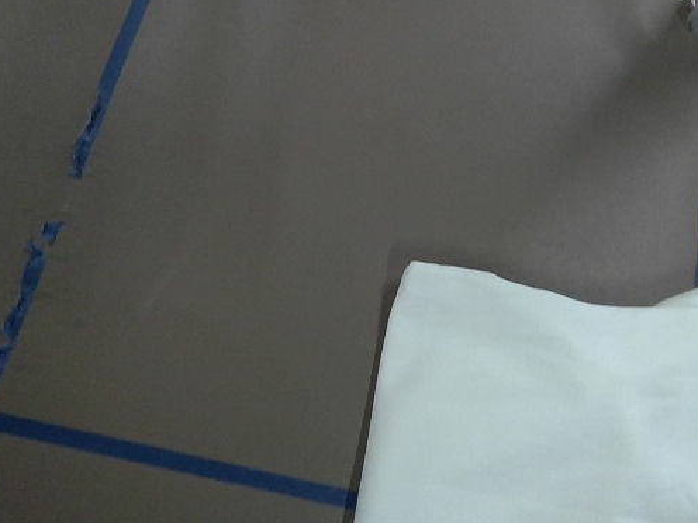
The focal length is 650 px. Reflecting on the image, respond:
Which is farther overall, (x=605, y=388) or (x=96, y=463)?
(x=605, y=388)

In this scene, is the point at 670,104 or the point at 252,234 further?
the point at 670,104

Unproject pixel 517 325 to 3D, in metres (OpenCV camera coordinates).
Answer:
(0.103, 0.039, 0.394)

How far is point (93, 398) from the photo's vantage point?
0.358 metres

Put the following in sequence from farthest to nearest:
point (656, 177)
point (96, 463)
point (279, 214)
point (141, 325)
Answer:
point (656, 177) → point (279, 214) → point (141, 325) → point (96, 463)

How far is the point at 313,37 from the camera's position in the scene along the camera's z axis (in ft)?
1.430

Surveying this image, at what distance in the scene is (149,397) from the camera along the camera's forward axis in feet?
1.185

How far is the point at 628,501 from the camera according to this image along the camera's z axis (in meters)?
0.367

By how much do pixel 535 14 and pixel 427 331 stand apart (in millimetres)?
244

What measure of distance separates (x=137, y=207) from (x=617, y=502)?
1.074ft

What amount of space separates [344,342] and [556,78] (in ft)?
0.776

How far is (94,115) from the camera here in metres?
0.404

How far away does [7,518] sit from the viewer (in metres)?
0.337

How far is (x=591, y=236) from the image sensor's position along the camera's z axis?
1.368ft

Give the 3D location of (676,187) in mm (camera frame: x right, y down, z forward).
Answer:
(222, -50, 434)

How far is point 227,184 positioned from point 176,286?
68 mm

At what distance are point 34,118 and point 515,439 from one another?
34.0cm

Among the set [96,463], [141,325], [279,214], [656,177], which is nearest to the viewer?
[96,463]

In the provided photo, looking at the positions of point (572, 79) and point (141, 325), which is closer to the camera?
point (141, 325)

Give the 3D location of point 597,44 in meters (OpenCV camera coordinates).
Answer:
(0.176, -0.154, 0.459)

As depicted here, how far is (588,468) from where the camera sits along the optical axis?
372 millimetres

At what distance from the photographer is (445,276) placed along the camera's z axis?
398 mm

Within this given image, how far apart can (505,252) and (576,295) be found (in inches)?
2.06
